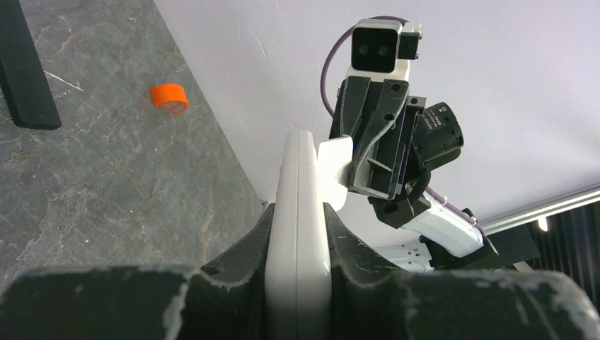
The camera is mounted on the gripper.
> More than 70 centimeters between the camera and the black bar near (24, 71)?
[a] No [b] Yes
[a]
> what is distance of the spot at (497, 86) to the camera
[a] 34 centimeters [b] 71 centimeters
[b]
> Pick the farther one: the spot at (138, 14) or the spot at (267, 33).
[a] the spot at (267, 33) [b] the spot at (138, 14)
[a]
> What's the depth of the orange round cap near (169, 98) in this frame?
[a] 210 centimeters [b] 103 centimeters [c] 51 centimeters [d] 25 centimeters
[c]
> How far from the orange round cap near (169, 98) is the black bar near (24, 71)?
[a] 22 centimeters [b] 12 centimeters
[a]
> Tell me if the spot at (493, 225) is farther away than the spot at (410, 247).
[a] No [b] Yes
[b]
> Is the separation between the spot at (529, 35) and the camera under 90 centimeters?
[a] No [b] Yes
[b]
